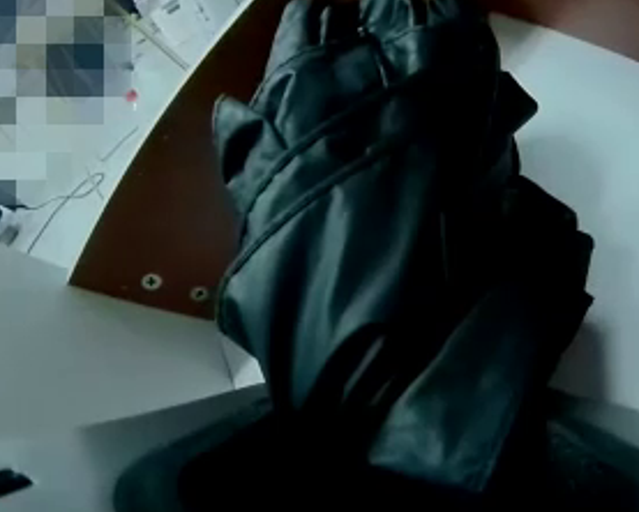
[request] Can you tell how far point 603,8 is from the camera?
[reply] 9.4 centimetres from the camera.
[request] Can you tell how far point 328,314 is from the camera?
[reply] 8.4 centimetres from the camera.
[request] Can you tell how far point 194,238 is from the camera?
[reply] 20.1 centimetres from the camera.
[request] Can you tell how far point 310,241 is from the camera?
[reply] 8.7 centimetres from the camera.
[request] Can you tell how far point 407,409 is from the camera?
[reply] 7.8 centimetres from the camera.
